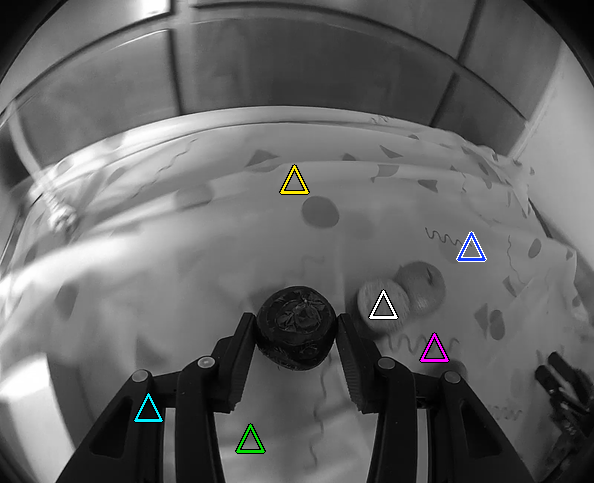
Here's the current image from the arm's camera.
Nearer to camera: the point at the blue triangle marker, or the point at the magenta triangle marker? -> The point at the magenta triangle marker
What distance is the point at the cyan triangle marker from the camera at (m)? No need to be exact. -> 0.05 meters
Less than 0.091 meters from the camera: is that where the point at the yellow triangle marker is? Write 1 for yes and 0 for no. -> 0
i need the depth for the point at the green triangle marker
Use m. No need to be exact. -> 0.09 meters
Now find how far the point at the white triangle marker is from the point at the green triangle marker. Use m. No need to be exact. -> 0.11 meters
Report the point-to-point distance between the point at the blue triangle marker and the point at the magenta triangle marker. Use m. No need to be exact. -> 0.13 meters
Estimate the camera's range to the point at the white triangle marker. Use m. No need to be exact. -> 0.12 meters
